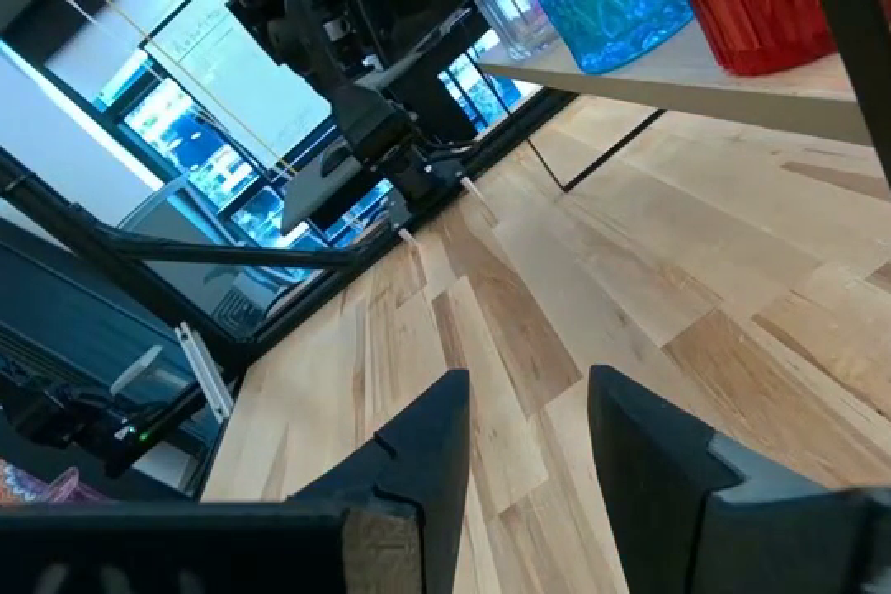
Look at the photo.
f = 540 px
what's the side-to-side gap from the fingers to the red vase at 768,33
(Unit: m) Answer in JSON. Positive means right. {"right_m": 0.060}
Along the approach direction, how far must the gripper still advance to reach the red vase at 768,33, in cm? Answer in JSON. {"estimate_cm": 4.9}
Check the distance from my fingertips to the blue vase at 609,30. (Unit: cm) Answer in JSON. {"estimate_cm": 15.7}
